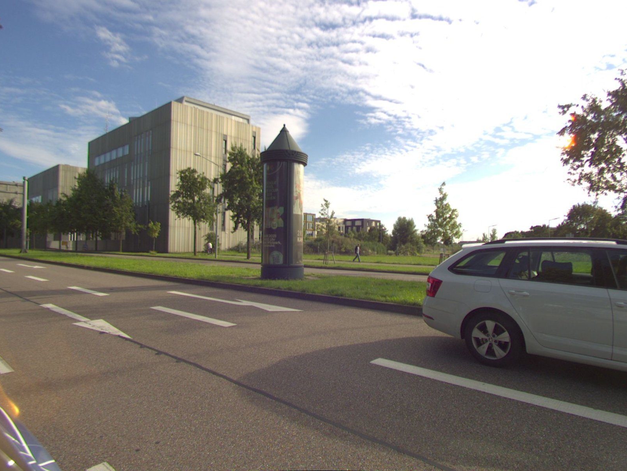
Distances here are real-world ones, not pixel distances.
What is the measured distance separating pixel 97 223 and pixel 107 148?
86.1 feet

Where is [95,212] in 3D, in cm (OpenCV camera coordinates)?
(-3386, -354, 6174)

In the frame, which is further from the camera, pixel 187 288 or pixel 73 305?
pixel 187 288

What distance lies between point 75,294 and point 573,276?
1206 cm

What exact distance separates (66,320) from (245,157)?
96.9ft

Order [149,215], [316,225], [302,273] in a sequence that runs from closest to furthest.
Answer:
[302,273] < [316,225] < [149,215]

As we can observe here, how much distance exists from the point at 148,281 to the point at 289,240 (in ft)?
19.9

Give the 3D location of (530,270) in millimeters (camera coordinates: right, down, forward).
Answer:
(2680, 414, 4749)

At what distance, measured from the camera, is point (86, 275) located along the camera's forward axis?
18.0 meters

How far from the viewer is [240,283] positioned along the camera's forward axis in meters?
11.9

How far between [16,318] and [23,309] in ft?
3.96

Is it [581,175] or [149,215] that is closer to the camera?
[581,175]

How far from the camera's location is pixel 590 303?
3817mm

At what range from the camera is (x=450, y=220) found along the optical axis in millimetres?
23462

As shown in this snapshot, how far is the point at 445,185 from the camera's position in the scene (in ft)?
77.0

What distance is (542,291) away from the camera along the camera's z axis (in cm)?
409

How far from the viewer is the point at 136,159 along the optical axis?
232 feet

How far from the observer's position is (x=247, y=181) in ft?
115

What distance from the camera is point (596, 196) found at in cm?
2072

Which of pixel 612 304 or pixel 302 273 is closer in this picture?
pixel 612 304

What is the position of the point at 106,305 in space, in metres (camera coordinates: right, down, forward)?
(-4.88, 1.59, 9.36)

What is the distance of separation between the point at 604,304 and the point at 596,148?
1743 cm

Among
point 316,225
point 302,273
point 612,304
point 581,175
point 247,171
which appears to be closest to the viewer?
point 612,304
